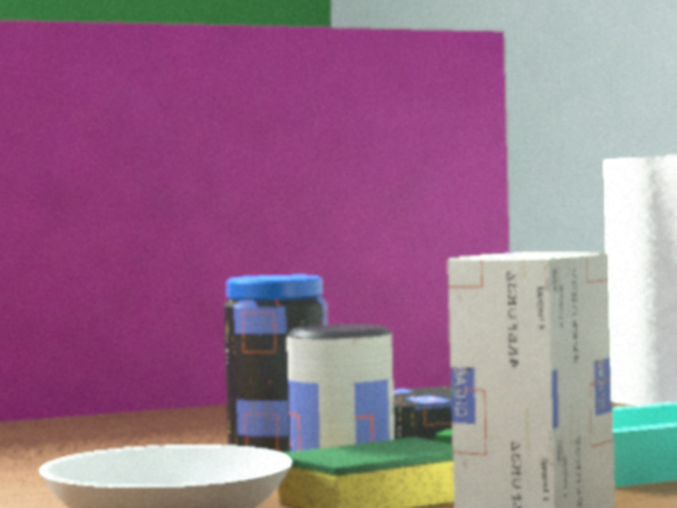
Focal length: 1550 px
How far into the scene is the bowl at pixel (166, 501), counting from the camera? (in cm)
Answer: 90
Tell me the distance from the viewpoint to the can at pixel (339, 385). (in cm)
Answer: 108
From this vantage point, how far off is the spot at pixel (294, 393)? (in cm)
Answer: 110
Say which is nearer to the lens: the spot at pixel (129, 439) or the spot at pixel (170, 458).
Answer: spot at pixel (170, 458)
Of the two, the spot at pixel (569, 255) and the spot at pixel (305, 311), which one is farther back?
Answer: spot at pixel (305, 311)
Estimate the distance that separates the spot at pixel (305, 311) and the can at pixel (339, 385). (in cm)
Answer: 10
